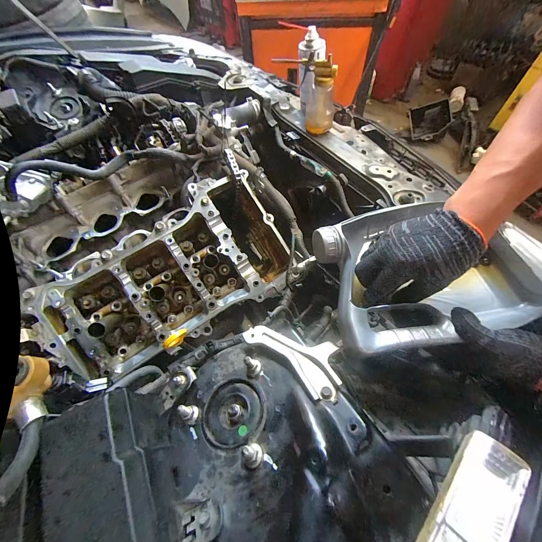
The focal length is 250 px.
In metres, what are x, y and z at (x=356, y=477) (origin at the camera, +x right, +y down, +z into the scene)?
(0.082, 0.198, 0.244)

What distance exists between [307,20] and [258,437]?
1573mm

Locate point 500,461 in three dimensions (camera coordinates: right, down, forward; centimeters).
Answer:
(20.2, 16.8, 22.3)

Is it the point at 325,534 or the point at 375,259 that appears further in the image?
the point at 375,259

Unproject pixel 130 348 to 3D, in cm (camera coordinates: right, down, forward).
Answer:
(-27.1, 14.9, 48.7)

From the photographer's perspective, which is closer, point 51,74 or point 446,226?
point 446,226

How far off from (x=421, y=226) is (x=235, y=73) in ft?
2.804

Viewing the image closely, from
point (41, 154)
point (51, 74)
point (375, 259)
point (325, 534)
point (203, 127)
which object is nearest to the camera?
point (325, 534)

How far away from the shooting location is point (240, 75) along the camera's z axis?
0.832 meters

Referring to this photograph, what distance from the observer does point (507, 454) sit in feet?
0.730

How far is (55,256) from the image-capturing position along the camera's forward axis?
21.71 inches

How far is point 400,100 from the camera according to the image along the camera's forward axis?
6.870 ft

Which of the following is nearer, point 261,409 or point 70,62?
point 261,409

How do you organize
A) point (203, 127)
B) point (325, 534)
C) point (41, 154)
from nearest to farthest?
point (325, 534) < point (203, 127) < point (41, 154)

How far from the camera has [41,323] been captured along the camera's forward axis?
0.421m

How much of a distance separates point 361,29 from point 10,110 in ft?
4.845

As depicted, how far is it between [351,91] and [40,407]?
1.969 meters

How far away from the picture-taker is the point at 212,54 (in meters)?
0.913

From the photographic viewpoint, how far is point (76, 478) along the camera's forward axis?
0.196m

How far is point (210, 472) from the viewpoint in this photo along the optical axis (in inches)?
10.74

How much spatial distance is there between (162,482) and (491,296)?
0.502m

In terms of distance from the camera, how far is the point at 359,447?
0.257 m

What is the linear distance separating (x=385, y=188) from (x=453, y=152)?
5.142 feet
